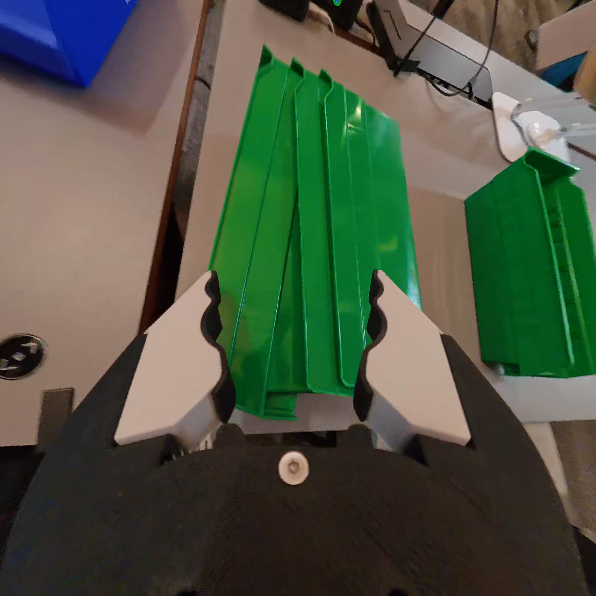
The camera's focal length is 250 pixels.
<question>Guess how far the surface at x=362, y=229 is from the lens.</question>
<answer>22 centimetres.</answer>
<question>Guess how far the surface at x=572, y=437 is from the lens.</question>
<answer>146 centimetres.</answer>
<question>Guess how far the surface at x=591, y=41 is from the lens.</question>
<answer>180 centimetres.</answer>
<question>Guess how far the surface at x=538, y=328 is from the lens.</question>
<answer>30 centimetres.</answer>
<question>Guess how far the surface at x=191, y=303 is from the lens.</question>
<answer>10 centimetres.</answer>
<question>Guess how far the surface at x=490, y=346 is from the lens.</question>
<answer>35 centimetres.</answer>
